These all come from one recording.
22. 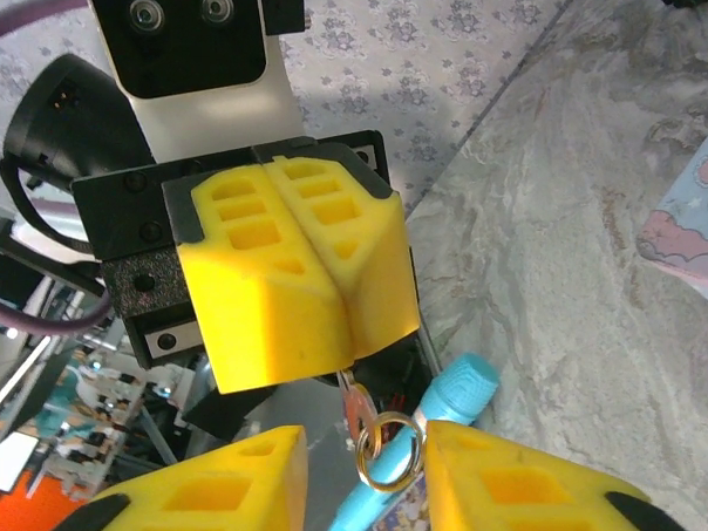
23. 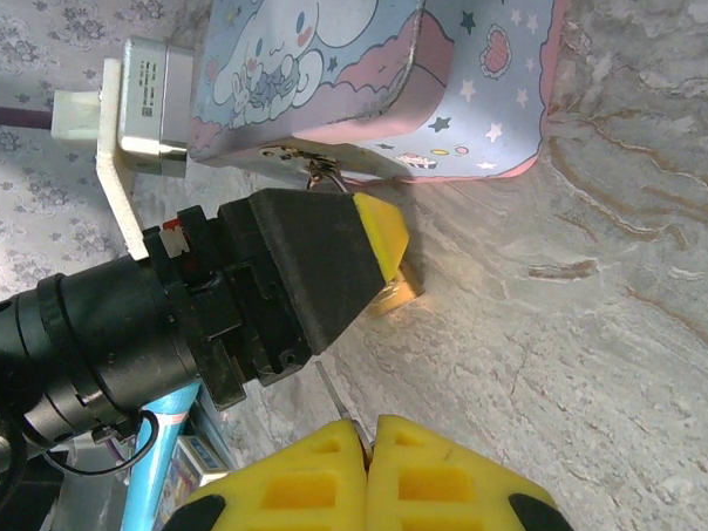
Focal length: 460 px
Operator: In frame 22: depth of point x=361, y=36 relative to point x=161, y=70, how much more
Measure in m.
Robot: 0.500
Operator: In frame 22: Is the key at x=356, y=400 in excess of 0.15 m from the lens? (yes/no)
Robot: No.
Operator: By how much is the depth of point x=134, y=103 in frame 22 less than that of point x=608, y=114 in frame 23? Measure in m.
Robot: 0.021
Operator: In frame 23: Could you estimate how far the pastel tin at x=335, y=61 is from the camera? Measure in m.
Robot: 0.150
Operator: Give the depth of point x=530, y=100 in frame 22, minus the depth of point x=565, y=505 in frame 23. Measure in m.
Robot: 0.410
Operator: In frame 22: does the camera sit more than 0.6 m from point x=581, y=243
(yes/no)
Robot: No.
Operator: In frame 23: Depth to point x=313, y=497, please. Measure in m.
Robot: 0.073
